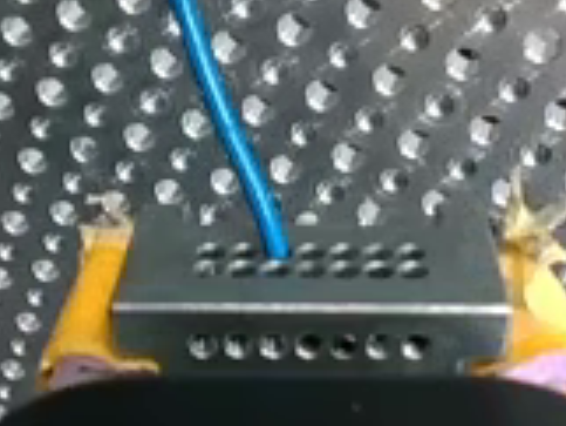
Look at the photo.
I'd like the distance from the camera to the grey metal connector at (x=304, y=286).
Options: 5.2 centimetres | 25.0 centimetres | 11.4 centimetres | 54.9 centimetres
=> 11.4 centimetres
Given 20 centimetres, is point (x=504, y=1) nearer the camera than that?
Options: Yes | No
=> No
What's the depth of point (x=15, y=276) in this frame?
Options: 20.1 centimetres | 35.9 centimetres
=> 35.9 centimetres
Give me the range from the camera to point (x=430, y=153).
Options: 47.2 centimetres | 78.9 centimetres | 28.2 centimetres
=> 28.2 centimetres
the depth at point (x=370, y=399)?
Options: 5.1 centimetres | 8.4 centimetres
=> 8.4 centimetres
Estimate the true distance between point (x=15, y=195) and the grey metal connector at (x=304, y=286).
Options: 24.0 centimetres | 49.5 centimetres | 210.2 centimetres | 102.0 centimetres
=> 24.0 centimetres
